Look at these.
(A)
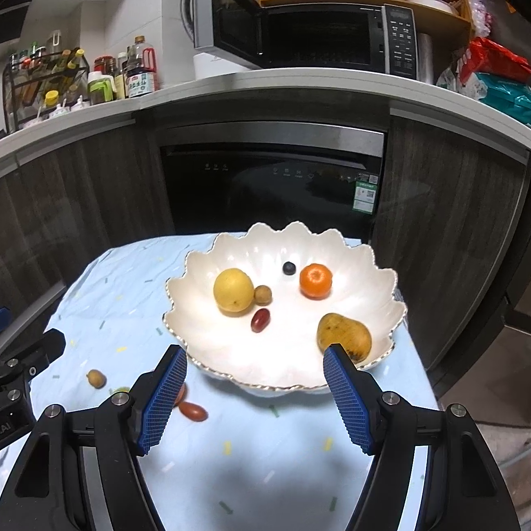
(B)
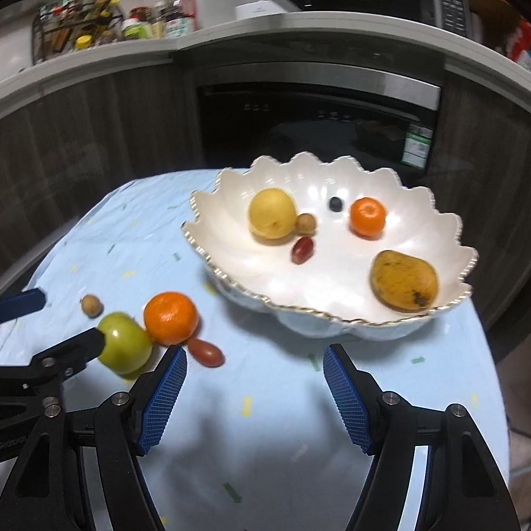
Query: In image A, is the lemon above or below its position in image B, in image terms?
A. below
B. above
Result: A.
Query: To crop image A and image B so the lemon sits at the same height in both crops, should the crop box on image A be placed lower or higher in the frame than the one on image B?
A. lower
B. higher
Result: A.
